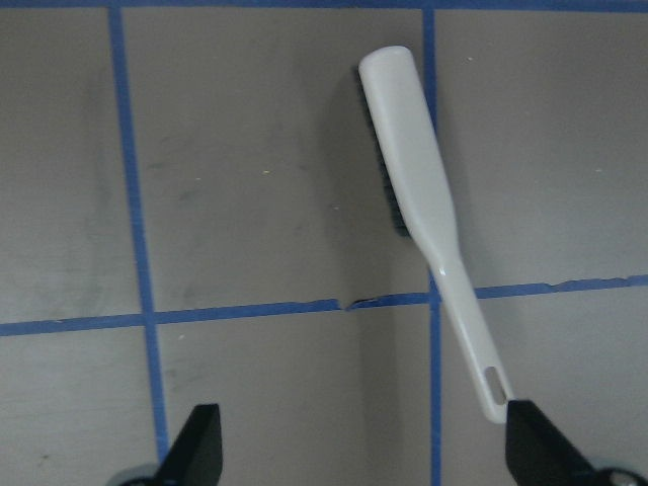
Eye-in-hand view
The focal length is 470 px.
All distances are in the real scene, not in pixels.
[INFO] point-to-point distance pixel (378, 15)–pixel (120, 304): 30.3 centimetres.
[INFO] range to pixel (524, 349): 42.6 centimetres.
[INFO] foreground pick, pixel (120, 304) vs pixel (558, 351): Pixel (120, 304).
